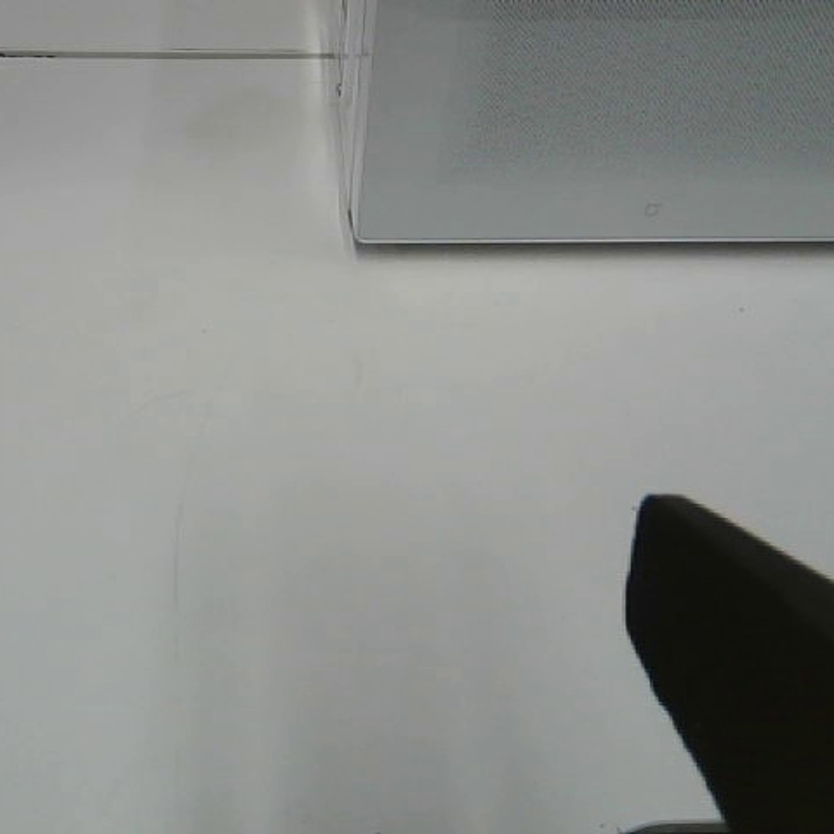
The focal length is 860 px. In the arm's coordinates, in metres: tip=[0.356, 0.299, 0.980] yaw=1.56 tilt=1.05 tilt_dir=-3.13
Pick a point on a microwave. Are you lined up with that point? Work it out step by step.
Microwave: pixel (503, 120)
Going straight down, the gripper lands: below the image
Offset right in the image ≈ 0.116 m
Offset up in the image ≈ 0.363 m
Image right, in the arm's axes = (cos(yaw), sin(yaw)) = (cos(1.56), sin(1.56)) = (0.011, 1.000)
Image up, in the arm's axes = (-sin(yaw), cos(yaw)) = (-1.000, 0.011)
Move = offset right × image right + offset up × image up = 0.116 × (0.011, 1.000) + 0.363 × (-1.000, 0.011) = (-0.362, 0.120) m
New position = tip + move = (0.356, 0.299) + (-0.362, 0.120) = (-0.006, 0.419) m
Length of the move = √((-0.362)² + 0.120²) = 0.381 m
Lined up (within 0.02 m)? 0.381 ≥ 0.02, so no
